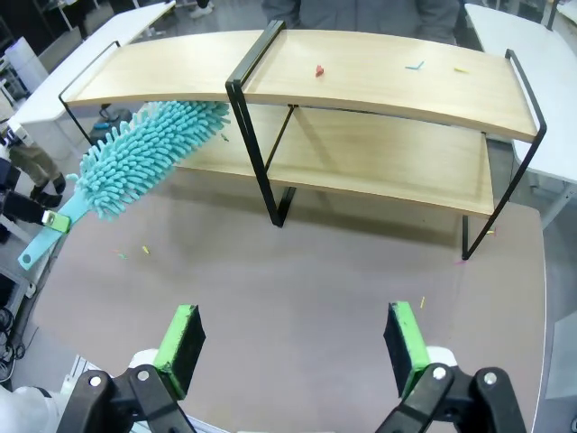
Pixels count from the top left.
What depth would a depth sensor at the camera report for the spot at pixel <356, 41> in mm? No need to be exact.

445 millimetres

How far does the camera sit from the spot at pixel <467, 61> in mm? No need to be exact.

395 millimetres

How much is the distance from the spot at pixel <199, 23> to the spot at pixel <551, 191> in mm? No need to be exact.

3896 millimetres

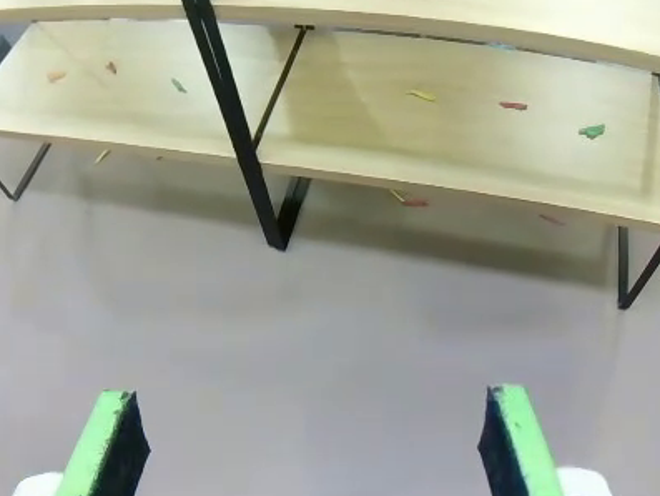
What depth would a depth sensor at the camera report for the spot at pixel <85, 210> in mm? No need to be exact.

762 millimetres

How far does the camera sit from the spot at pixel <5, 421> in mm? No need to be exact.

619 millimetres

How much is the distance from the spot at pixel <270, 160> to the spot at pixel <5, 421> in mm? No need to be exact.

441 millimetres

